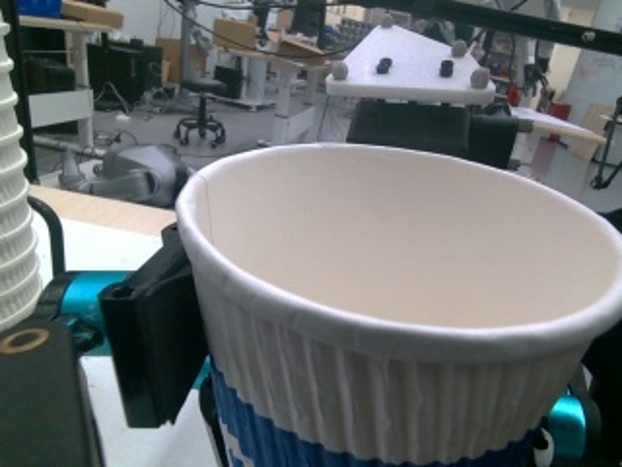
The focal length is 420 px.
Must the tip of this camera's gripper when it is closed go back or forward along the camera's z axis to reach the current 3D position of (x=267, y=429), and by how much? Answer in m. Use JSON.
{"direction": "back", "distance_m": 0.044}

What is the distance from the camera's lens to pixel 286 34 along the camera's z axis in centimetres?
262.9

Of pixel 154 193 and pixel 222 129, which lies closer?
pixel 154 193

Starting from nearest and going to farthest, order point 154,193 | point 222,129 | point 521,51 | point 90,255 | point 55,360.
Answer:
point 55,360 < point 90,255 < point 154,193 < point 521,51 < point 222,129

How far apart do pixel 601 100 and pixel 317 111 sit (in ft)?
7.857

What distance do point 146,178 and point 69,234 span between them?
1528 millimetres

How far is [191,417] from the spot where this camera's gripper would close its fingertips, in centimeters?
22.7

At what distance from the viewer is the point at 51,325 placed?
0.067 metres

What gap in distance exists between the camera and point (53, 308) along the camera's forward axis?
0.079 metres

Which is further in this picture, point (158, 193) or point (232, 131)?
point (232, 131)

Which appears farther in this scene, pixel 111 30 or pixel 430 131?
pixel 111 30

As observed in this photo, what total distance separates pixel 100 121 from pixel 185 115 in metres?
0.741

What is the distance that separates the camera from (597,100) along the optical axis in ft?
11.006

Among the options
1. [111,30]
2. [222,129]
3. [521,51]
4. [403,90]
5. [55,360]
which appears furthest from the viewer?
[222,129]

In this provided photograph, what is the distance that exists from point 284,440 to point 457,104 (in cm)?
10.7

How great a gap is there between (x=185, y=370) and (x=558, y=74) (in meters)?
4.375

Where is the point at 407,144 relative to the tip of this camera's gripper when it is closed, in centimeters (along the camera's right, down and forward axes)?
(1.2, -3.6, 2.3)

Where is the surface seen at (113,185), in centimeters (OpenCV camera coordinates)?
(-84.9, -20.6, 190.2)

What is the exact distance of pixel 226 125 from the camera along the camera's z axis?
3.700 meters

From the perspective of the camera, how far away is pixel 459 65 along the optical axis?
0.131 m

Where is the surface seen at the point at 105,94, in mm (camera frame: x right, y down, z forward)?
(-1675, -1143, 3604)

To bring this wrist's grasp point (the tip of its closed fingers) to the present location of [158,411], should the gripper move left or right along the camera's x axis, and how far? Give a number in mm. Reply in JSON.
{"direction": "left", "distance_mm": 46}

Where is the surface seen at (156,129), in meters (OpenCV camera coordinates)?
(-1.152, -0.782, 3.274)

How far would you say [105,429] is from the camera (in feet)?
0.883

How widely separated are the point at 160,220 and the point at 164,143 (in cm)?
265.4

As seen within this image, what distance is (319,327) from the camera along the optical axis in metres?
0.052

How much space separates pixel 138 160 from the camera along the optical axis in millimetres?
1980
